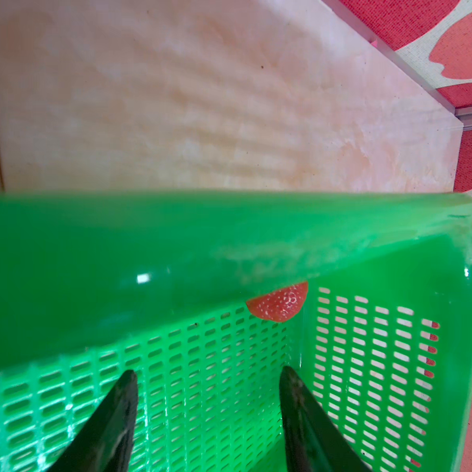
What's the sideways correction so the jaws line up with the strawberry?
For the strawberry: 4.2 centimeters to the right.
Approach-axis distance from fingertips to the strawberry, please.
Roughly 5.3 centimeters ahead of the tips.
